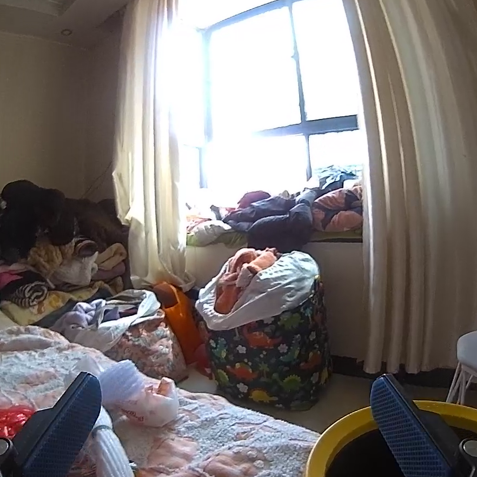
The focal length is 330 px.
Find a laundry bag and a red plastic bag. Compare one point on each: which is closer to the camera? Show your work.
Laundry bag: at (273, 360), depth ≈ 123.3 cm
Red plastic bag: at (9, 419), depth ≈ 24.8 cm
Depths: 24.8 < 123.3
Closer to the camera: red plastic bag
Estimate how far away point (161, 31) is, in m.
1.643
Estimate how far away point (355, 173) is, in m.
1.520
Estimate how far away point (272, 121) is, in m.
2.310
